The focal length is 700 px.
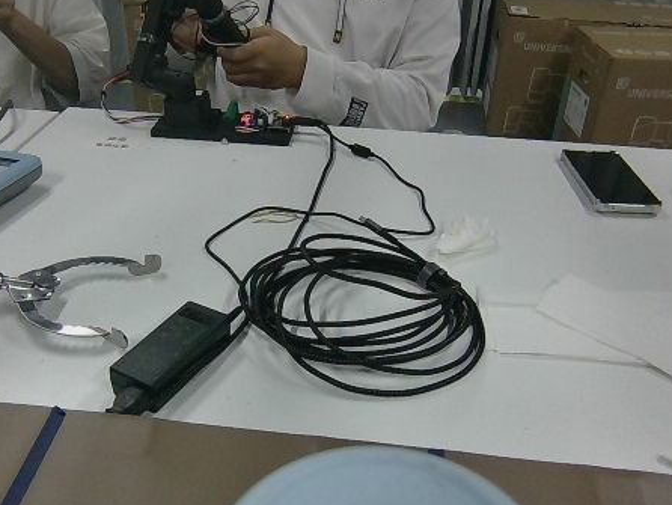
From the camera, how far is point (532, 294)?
70.0 cm

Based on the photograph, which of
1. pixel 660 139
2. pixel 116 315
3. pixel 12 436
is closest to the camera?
pixel 12 436

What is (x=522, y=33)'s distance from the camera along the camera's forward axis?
268.6cm

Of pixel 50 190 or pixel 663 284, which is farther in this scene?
pixel 50 190

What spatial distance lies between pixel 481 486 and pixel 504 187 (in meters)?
0.81

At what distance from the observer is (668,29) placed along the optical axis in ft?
8.54

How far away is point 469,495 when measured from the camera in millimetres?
125

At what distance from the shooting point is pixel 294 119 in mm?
1024

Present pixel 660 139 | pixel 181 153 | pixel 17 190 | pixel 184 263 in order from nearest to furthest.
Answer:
pixel 184 263, pixel 17 190, pixel 181 153, pixel 660 139

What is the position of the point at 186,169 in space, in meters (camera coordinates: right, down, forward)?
(-0.194, -0.107, 0.910)

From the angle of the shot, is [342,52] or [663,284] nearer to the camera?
[663,284]

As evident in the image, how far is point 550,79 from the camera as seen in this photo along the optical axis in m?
2.74

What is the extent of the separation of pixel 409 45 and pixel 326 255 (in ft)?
2.25

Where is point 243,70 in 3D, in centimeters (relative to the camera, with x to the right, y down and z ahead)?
(-14.7, -28.7, 112.0)

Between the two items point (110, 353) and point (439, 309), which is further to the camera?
point (439, 309)

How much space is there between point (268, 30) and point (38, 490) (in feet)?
2.93

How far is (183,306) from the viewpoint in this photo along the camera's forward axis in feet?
2.01

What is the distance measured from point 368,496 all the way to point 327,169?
81.0 cm

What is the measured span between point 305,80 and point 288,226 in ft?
1.48

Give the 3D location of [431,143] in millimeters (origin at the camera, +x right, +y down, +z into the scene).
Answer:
(135, -153, 1011)

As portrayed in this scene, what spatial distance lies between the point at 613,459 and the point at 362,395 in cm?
19.6

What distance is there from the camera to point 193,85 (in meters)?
0.98

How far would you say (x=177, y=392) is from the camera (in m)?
0.56
